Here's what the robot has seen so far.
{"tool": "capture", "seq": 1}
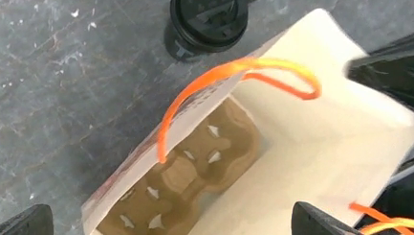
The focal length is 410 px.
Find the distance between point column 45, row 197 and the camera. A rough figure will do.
approx. 18 in
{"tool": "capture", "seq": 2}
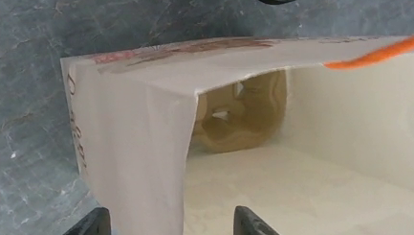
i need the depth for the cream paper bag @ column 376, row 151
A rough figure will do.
approx. 13 in
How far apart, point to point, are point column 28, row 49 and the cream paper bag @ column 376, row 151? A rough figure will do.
approx. 12 in
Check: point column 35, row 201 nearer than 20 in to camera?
yes
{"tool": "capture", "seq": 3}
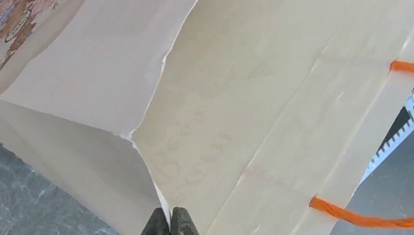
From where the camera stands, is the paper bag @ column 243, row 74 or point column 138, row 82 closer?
point column 138, row 82
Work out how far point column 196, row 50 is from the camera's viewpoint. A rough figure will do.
approx. 11 in
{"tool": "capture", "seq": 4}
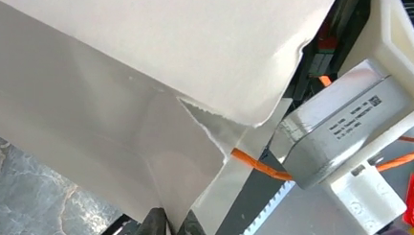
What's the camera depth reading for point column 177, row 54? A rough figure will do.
approx. 4 in
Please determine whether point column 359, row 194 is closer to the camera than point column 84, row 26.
no
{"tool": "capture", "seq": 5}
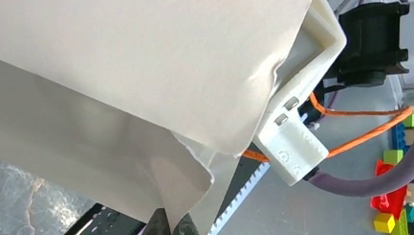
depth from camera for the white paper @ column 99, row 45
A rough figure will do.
approx. 4 in
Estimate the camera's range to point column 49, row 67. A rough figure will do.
approx. 4 in
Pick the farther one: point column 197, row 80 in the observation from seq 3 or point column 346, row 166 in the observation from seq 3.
point column 197, row 80 in the observation from seq 3
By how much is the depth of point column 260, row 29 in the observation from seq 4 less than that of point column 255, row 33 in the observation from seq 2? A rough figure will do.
14 in
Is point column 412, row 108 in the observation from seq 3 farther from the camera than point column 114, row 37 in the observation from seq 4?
yes
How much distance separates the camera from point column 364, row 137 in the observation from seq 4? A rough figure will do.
approx. 6 in
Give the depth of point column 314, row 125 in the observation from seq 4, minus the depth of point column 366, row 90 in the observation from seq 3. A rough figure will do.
-4 in
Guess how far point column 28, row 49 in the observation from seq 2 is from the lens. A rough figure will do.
approx. 14 in
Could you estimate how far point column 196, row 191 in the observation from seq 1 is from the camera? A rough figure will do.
approx. 20 in
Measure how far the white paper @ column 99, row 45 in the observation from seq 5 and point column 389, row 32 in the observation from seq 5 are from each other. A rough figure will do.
approx. 17 in
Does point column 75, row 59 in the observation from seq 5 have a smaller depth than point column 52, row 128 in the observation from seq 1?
yes
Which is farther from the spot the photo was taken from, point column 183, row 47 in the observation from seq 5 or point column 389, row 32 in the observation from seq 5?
point column 389, row 32 in the observation from seq 5
